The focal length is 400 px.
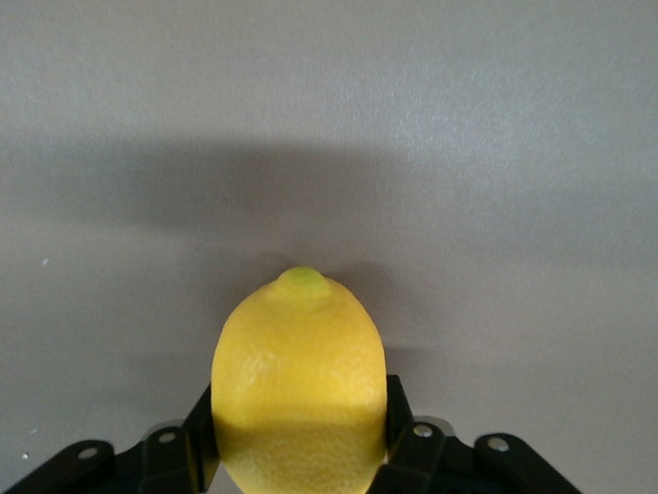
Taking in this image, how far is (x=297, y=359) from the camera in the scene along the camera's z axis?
117 mm

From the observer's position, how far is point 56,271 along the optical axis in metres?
0.165

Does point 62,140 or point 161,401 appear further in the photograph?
point 161,401

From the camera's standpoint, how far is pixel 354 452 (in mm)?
117

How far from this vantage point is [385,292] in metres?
0.162

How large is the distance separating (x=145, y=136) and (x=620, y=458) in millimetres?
243

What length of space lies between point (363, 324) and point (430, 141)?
0.072 metres

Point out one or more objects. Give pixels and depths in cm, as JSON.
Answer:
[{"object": "lemon", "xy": [299, 376], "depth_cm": 11.5}]

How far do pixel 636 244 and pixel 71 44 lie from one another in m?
0.227

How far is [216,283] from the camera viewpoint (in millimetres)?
163

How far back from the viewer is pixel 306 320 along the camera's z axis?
12.3cm

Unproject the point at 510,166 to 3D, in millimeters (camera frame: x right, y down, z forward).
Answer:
(67, -31, 149)

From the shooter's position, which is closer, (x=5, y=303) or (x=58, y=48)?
(x=58, y=48)

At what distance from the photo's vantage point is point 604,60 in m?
0.139

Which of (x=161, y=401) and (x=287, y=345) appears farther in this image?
(x=161, y=401)

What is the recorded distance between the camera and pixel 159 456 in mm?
103

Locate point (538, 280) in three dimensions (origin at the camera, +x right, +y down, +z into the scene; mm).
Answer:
(83, 13, 158)

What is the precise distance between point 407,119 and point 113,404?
0.177 metres
